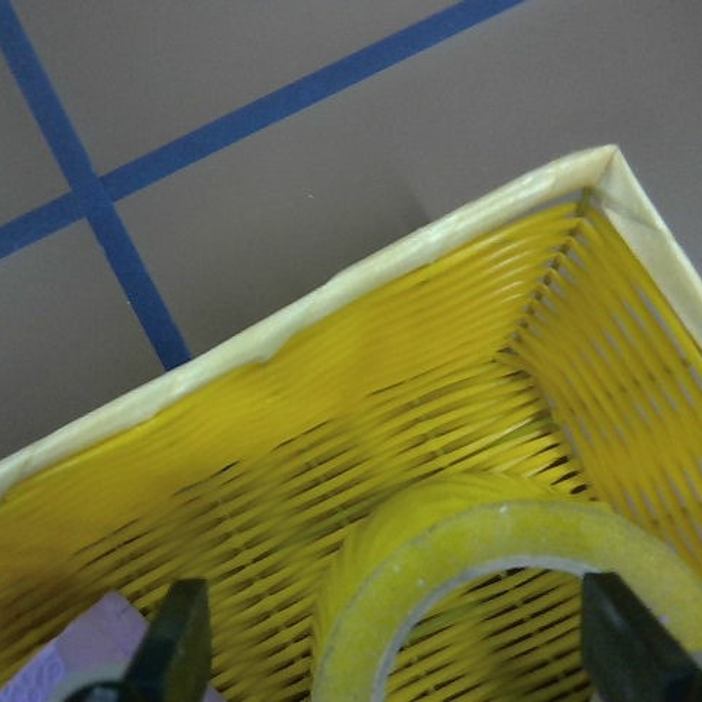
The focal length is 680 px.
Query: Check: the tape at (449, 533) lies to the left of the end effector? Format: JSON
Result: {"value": false}
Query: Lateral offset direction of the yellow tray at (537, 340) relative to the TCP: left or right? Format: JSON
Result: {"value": "right"}
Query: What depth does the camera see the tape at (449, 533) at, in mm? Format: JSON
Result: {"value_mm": 166}
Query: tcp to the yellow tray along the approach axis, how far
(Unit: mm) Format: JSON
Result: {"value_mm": 59}
